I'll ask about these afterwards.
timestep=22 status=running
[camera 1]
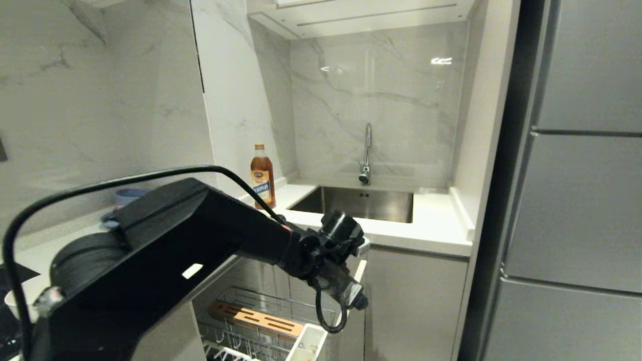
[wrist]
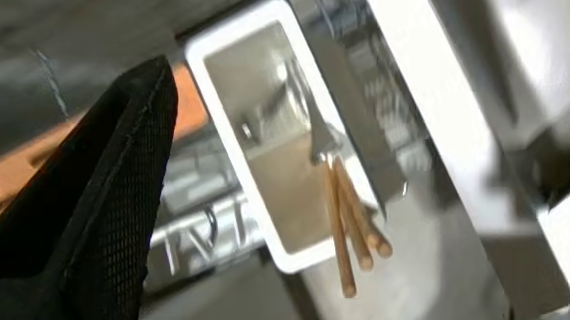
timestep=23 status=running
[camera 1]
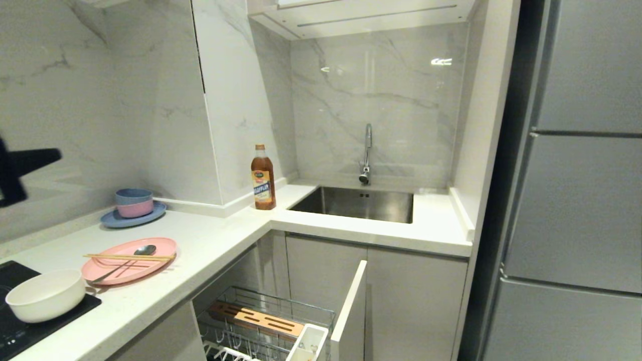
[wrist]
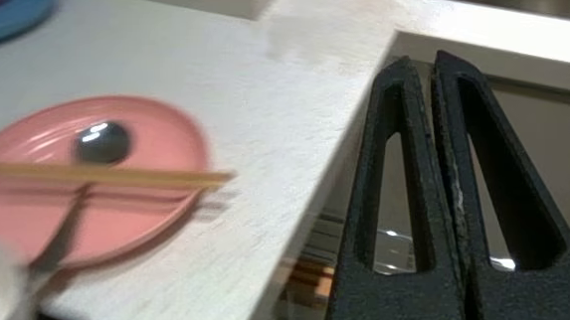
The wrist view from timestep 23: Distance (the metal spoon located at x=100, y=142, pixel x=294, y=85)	0.202 metres
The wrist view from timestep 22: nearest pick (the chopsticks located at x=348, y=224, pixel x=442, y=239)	the chopsticks located at x=348, y=224
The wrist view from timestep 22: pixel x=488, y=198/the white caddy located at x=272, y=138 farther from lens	the white caddy located at x=272, y=138
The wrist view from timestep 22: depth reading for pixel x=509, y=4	0.894 metres
